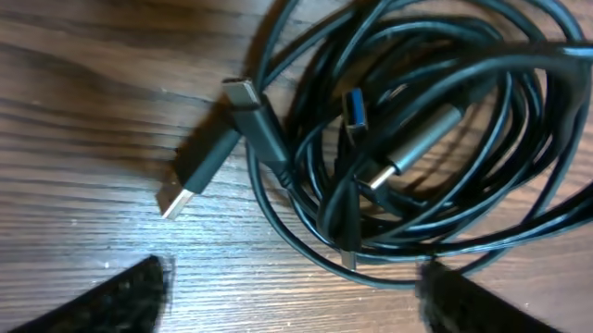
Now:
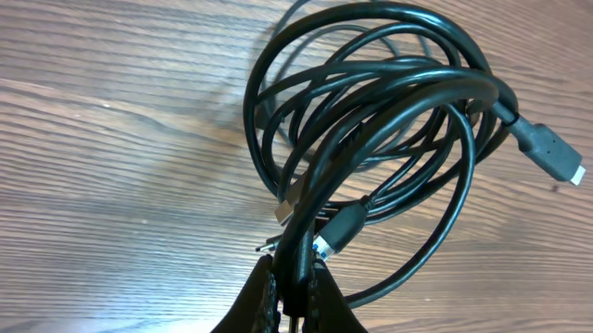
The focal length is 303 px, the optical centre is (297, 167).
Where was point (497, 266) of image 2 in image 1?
out of view
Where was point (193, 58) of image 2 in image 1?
out of view
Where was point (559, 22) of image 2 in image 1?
out of view
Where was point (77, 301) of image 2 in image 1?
out of view
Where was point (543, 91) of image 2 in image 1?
out of view
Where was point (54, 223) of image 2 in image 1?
out of view
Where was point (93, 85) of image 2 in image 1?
out of view
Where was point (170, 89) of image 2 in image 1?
out of view
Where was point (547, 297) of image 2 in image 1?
out of view
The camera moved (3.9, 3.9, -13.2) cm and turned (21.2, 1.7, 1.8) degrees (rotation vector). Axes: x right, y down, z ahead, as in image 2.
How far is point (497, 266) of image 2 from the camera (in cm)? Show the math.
In image 1: out of view, so can't triangulate
Depth by eye: about 33.9 cm
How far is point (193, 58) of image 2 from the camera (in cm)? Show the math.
In image 1: out of view, so can't triangulate
Depth by eye: about 22.2 cm
